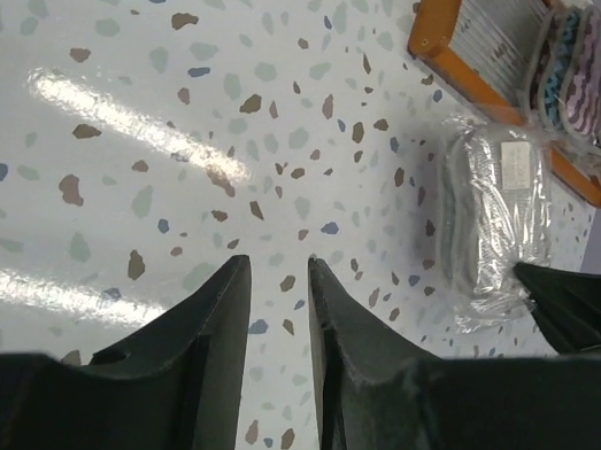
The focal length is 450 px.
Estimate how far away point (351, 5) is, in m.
0.377
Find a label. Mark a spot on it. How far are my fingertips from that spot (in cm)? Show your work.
Where the fingertips would meet: pixel (277, 268), depth ≈ 14.8 cm
Label: pixel (516, 153), depth ≈ 39.7 cm
Forward = object depth − fingertip depth = 39.7 − 14.8 = 24.9 cm
Right of the fingertips ≈ 19.9 cm
Down from the fingertips ≈ -6.1 cm
Distance = √(forward² + right² + down²) = √(24.9² + 19.9² + (-6.1)²) = 32.5 cm
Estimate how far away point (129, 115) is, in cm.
27.8
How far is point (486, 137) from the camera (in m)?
0.396
